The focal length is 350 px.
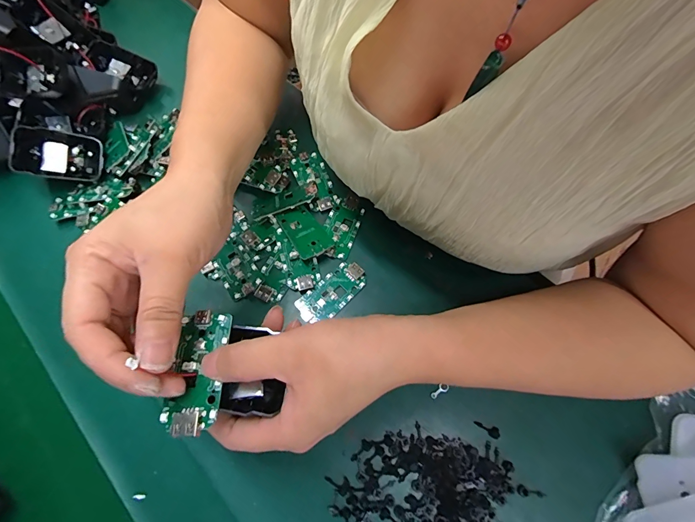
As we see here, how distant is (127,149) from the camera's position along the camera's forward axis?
1.127ft

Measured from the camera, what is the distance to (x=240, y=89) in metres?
0.257

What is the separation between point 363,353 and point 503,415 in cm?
15.0

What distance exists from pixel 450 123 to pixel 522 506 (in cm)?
24.5

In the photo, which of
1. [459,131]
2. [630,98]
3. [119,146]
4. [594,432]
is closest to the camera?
[630,98]

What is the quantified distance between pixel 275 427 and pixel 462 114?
173mm

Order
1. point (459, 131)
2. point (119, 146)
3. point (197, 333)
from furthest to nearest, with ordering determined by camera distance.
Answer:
1. point (119, 146)
2. point (197, 333)
3. point (459, 131)

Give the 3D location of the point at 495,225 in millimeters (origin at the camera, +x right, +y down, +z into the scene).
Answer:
(83, -20, 195)

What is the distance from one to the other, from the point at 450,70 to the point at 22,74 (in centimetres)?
42.4

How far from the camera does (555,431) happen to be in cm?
25.4

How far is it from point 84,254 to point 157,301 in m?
0.041

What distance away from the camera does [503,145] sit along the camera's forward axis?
0.516 feet

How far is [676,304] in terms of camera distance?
0.185 metres

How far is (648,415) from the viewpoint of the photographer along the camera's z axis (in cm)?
25.0

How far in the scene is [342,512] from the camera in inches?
9.18

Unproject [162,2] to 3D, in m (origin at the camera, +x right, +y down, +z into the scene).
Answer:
(-0.254, -0.355, 0.477)

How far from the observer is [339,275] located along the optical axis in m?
0.301

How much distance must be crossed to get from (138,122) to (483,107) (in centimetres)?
37.4

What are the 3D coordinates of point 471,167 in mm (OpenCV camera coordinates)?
(62, -47, 173)

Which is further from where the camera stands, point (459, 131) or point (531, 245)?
point (531, 245)

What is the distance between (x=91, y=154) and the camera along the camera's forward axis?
1.136 feet

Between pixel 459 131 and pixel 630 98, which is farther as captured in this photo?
pixel 459 131

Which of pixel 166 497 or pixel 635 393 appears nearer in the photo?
pixel 635 393
